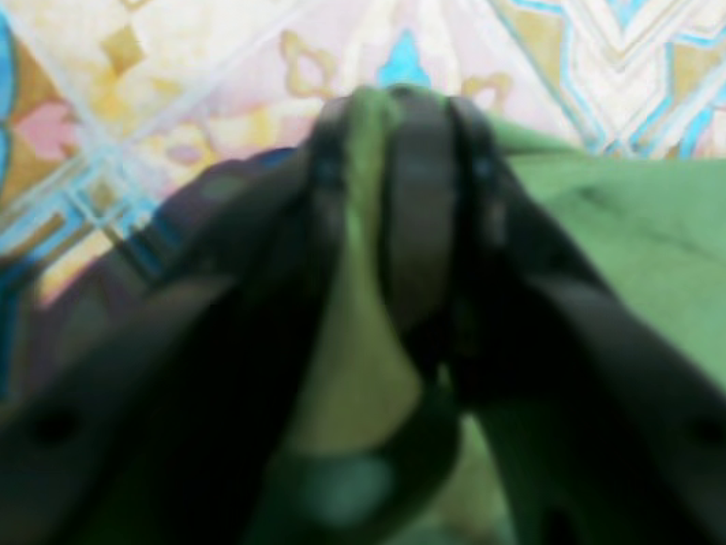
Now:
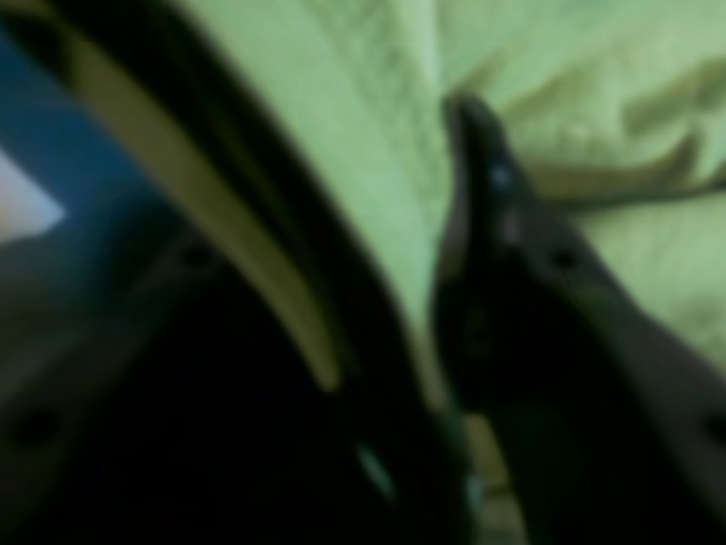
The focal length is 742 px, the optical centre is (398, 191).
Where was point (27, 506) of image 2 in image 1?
on the gripper
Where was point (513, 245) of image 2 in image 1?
on the gripper
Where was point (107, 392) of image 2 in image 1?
on the gripper
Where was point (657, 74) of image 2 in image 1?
out of view
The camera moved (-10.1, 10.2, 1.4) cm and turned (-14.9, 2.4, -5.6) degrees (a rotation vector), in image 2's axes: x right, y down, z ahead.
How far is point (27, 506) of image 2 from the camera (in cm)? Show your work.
In image 1: it moves with the camera, so can't triangulate
Estimated depth ≈ 5.6 cm
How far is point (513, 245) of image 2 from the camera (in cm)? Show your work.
In image 1: it moves with the camera, so can't triangulate
Estimated depth ≈ 8.9 cm
